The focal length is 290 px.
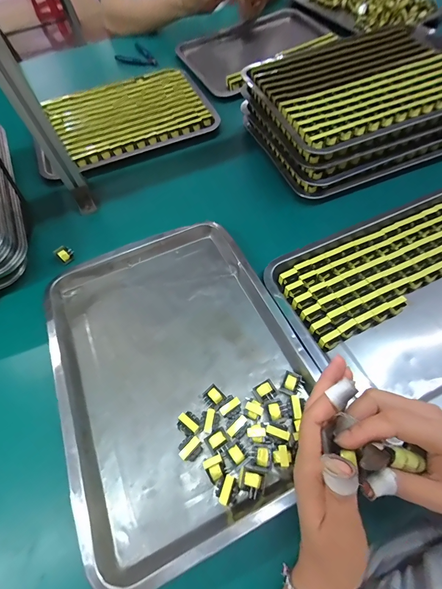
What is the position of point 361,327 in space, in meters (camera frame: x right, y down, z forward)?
(0.174, 0.041, 0.357)

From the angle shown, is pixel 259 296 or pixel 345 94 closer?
pixel 259 296

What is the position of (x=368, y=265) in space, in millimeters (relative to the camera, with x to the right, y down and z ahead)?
(201, -39, 394)

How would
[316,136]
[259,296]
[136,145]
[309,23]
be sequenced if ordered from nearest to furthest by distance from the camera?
[259,296]
[316,136]
[136,145]
[309,23]

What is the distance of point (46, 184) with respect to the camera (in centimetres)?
59.2

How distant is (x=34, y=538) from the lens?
300 millimetres

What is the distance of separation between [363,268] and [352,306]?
2.61 inches

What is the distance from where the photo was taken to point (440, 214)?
1.428 ft

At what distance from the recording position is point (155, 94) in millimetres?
706

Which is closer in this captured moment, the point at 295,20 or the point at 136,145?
the point at 136,145

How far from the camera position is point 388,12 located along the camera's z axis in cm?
79.6

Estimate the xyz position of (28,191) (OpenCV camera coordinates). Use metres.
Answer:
(-0.387, -0.206, 0.578)

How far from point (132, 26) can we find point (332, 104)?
0.795m

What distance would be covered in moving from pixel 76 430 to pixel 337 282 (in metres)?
0.363

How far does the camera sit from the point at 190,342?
38.3cm

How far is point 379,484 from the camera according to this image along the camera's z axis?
0.203m

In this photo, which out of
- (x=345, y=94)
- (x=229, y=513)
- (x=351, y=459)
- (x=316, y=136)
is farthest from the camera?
(x=345, y=94)

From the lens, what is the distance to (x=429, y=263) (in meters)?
0.396

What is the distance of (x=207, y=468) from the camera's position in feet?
0.940

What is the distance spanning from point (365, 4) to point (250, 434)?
1218 mm

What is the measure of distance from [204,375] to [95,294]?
0.198 m

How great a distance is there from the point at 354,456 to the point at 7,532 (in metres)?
0.353

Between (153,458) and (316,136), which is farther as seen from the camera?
(316,136)
